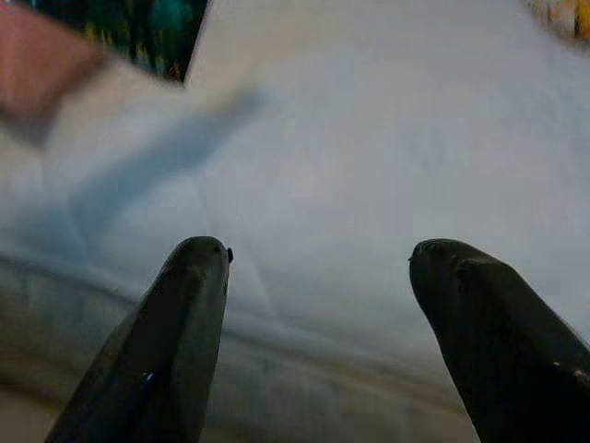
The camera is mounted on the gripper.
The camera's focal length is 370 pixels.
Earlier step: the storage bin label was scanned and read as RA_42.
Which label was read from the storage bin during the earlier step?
RA_42

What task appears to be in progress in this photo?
The specific task is unclear, but an open gripper is held above a pale surface with nothing between its fingers.

Given the spot at pixel 491,304 and the spot at pixel 332,269, return the one farther from the camera.
spot at pixel 332,269

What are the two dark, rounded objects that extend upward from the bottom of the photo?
Gripper fingers

Length of the straight line joining the white sheet at 322,184 and the spot at pixel 509,109? In centimeters, please. Number only.
26.3

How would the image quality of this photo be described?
Dim and blurry

Is the spot at pixel 318,245 nearer to the point the photo was taken from than the spot at pixel 273,133? Write 1 for yes and 0 for no.
1

Give me the depth of the white sheet at 322,184. In centimeters, please. Number only.
33.6

